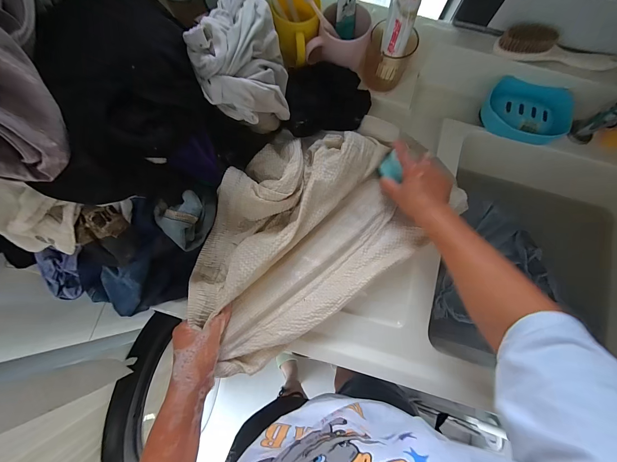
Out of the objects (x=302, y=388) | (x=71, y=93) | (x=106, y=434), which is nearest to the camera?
(x=71, y=93)

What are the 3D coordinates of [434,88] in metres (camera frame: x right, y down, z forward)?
(0.253, -0.288, 0.555)

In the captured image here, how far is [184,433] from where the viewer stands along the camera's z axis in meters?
0.323

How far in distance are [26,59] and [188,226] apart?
0.219m

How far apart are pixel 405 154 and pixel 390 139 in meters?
0.069

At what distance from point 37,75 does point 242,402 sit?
4.058 feet

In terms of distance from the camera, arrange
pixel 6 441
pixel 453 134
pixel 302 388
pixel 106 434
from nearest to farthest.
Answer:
pixel 6 441 < pixel 453 134 < pixel 106 434 < pixel 302 388

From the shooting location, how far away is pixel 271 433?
1.256 ft

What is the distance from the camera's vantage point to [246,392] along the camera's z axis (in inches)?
45.63

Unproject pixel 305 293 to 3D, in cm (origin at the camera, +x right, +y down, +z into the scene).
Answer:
(-0.5, 10.0, 44.0)

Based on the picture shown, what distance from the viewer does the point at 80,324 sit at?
0.634 m

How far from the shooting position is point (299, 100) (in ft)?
1.592

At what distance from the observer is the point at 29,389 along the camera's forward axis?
0.433 m

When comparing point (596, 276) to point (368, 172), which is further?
point (596, 276)

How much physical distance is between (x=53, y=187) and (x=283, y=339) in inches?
13.30

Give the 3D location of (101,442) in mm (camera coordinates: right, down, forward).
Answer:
(-432, 444, 575)

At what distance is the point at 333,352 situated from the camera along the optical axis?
472 mm

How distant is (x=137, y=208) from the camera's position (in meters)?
0.369

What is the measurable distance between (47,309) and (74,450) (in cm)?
26.6

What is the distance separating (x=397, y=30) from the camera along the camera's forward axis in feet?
1.507

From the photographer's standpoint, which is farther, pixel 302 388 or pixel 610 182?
pixel 302 388

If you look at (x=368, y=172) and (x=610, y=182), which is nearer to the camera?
(x=368, y=172)

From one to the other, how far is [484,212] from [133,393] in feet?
2.912
